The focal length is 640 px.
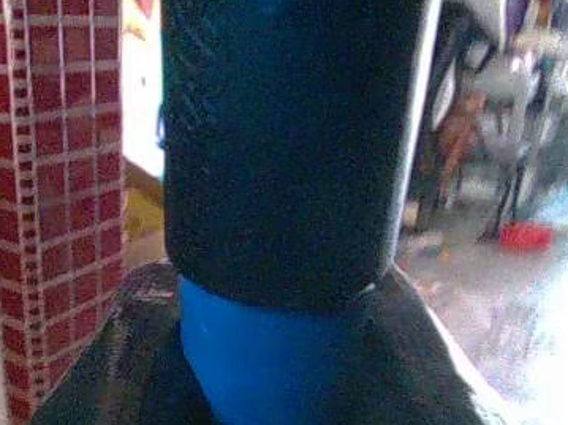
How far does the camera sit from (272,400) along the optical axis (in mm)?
66

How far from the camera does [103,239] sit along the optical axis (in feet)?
2.658

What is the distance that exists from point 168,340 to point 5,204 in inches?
26.14

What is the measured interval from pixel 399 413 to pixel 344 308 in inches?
0.45

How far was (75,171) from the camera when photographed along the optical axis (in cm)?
73.8

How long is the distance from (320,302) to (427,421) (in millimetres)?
15

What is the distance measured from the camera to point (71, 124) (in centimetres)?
71.9

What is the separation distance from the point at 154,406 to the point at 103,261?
78.8 cm

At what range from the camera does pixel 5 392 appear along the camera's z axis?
2.492 ft

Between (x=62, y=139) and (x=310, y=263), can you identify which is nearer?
(x=310, y=263)

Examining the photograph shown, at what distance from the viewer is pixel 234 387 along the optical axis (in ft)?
0.216

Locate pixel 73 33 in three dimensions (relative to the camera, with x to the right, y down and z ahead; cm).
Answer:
(-23.2, -19.7, 69.5)

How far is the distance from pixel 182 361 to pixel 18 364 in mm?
746

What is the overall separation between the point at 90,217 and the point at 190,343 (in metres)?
0.749

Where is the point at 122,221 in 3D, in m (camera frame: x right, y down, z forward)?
(-0.217, 0.013, 0.844)

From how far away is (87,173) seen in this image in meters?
0.761

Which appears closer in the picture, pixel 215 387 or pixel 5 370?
pixel 215 387

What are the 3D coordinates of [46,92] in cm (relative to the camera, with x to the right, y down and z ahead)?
(-25.4, -12.9, 67.1)

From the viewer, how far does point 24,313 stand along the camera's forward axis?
0.698 meters

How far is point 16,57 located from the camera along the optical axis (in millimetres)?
623

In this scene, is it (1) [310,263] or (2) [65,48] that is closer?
(1) [310,263]
